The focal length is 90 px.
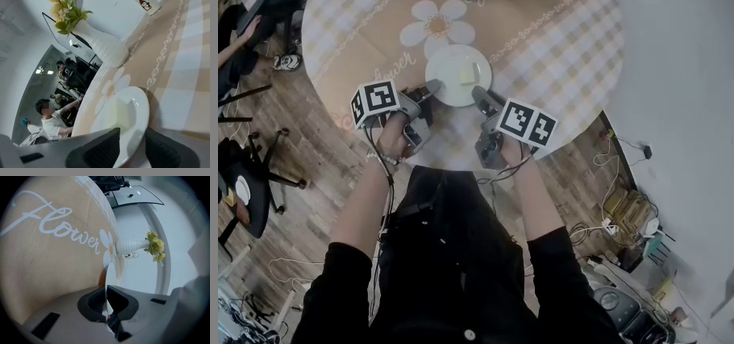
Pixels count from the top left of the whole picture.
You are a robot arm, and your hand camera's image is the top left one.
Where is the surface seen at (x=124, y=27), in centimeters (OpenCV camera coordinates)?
(18.2, -61.2, 87.6)

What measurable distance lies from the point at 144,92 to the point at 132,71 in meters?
0.098

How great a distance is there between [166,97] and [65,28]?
31.6 centimetres

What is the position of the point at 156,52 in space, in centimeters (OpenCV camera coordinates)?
(10.3, -6.6, 16.0)

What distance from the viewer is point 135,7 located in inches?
22.85

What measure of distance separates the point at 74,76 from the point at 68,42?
1.985ft

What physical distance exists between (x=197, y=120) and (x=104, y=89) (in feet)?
0.968

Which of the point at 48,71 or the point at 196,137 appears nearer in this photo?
the point at 196,137

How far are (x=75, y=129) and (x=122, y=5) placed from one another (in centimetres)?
95.7

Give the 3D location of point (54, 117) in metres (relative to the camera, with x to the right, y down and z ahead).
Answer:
(-0.858, 0.524, 1.447)

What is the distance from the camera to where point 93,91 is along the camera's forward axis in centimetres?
49.7

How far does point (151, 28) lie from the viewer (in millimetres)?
253

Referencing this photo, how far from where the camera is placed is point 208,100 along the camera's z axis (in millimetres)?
47

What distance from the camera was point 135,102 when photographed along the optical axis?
0.128 meters

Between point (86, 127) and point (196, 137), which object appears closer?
point (196, 137)

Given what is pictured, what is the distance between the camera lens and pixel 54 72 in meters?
3.885

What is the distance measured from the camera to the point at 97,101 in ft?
1.122

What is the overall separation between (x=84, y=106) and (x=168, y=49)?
48.7 cm

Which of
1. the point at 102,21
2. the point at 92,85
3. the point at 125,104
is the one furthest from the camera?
the point at 102,21

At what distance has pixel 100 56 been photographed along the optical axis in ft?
1.035

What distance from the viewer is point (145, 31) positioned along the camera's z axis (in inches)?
11.76

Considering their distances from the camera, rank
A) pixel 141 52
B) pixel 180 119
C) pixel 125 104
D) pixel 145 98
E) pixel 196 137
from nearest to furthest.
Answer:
pixel 196 137
pixel 180 119
pixel 145 98
pixel 125 104
pixel 141 52

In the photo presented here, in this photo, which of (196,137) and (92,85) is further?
(92,85)
